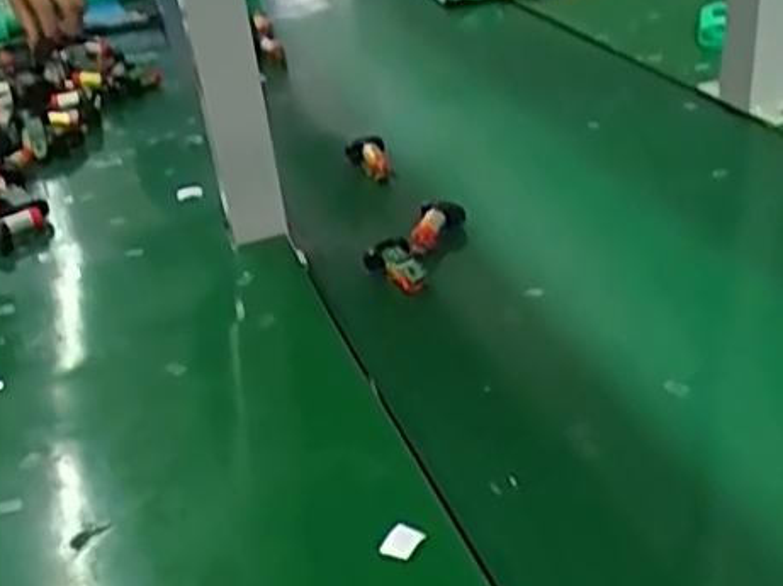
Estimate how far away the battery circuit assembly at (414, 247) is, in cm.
68.0
